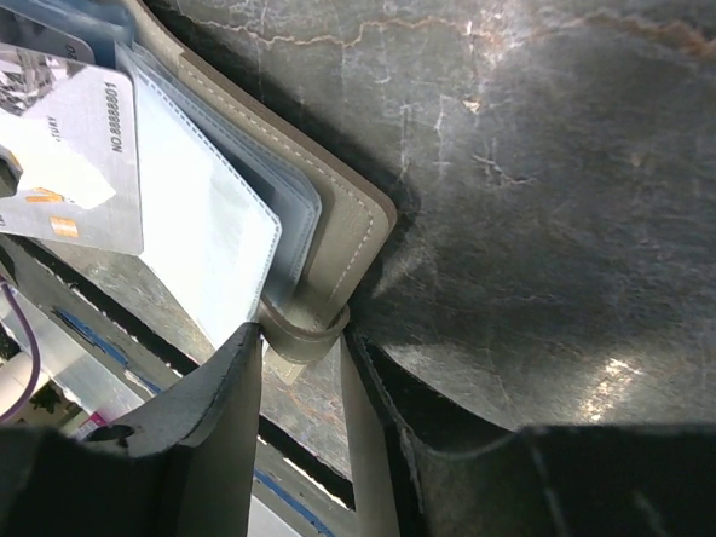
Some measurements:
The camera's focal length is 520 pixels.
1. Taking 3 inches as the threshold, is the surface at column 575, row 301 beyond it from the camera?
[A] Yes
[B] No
[A] Yes
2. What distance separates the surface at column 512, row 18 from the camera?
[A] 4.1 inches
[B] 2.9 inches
[B] 2.9 inches
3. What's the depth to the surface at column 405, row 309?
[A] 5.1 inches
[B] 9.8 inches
[A] 5.1 inches
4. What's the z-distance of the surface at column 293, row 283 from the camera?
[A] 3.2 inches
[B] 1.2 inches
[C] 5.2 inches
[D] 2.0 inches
[C] 5.2 inches
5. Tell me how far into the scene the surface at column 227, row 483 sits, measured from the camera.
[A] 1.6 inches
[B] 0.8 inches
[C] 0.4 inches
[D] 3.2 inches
[D] 3.2 inches
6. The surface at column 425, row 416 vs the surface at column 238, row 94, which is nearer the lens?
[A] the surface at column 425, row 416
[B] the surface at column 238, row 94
[A] the surface at column 425, row 416
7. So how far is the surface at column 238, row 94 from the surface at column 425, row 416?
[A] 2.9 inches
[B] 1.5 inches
[A] 2.9 inches
